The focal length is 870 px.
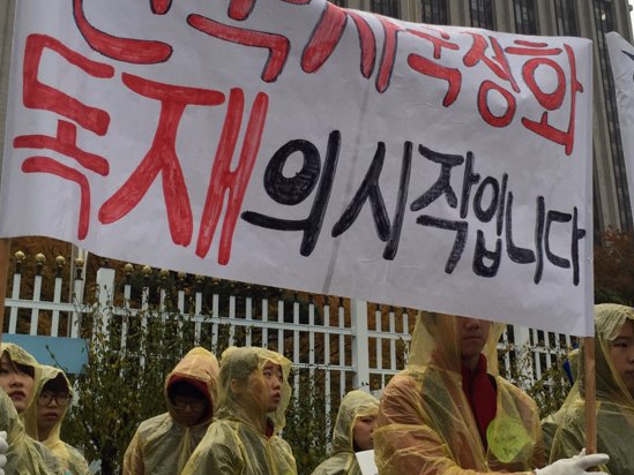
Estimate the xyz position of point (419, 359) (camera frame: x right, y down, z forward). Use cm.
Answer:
(41, 48, 345)

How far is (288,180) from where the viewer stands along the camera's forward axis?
267 centimetres

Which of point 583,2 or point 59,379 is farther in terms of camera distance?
point 583,2

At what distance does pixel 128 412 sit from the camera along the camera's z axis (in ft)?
29.2

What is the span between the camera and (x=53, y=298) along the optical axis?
10.3 meters

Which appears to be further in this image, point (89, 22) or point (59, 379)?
point (59, 379)

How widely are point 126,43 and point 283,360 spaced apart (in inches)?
116

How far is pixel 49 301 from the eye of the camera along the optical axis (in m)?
10.2

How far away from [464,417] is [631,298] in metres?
28.4

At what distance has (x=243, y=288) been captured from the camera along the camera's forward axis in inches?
459

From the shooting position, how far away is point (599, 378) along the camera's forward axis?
3851 millimetres

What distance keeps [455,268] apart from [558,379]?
9.07 m

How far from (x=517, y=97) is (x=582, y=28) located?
60.0 meters

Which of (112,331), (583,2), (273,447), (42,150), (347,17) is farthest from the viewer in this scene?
(583,2)

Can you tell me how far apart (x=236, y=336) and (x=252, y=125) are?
8.24 metres

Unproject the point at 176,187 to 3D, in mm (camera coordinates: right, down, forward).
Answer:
(-392, -141, 2480)

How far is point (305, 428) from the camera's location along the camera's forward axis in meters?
9.83

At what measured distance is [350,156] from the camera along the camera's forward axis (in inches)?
112

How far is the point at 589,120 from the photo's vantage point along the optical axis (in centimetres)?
348

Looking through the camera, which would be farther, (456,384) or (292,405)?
(292,405)

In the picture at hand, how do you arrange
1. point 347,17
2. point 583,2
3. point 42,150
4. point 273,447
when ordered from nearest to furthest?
1. point 42,150
2. point 347,17
3. point 273,447
4. point 583,2

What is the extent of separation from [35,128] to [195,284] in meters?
9.54

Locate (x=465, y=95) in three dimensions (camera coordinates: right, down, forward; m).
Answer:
(0.55, -0.53, 3.19)
